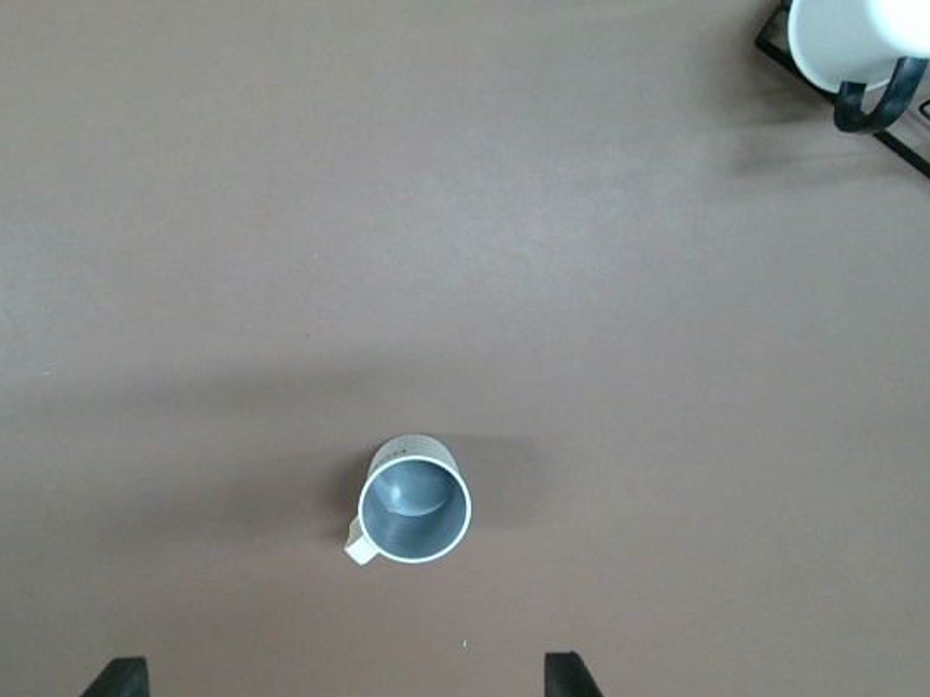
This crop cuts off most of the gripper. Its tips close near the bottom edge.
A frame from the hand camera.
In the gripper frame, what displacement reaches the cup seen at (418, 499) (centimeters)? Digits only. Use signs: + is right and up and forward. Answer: (3.6, -5.9, 41.9)
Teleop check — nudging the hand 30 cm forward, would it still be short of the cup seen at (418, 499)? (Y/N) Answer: Y
